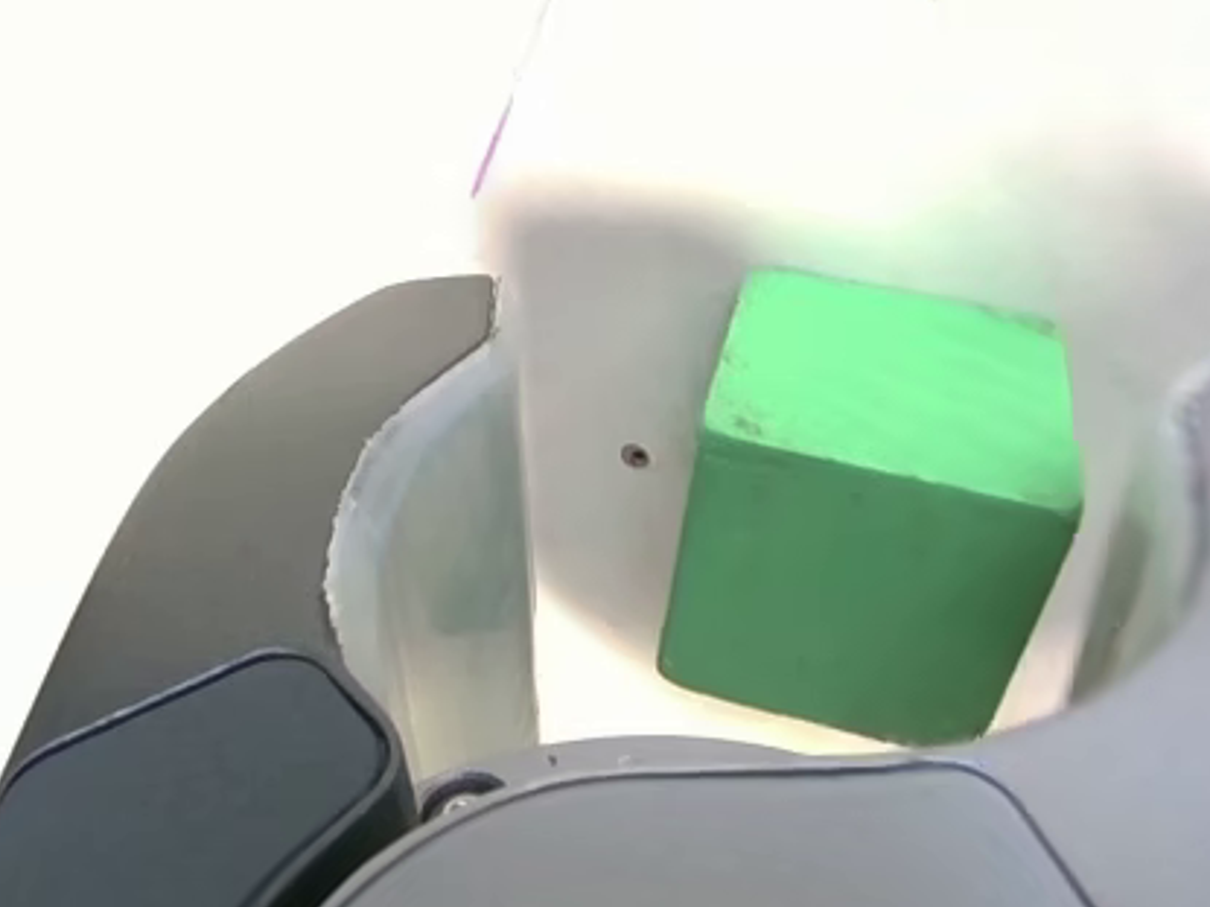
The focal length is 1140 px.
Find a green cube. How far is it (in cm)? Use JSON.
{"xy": [870, 508], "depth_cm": 12.4}
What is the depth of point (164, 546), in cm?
8.3
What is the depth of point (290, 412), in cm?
9.4
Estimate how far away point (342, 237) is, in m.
0.172
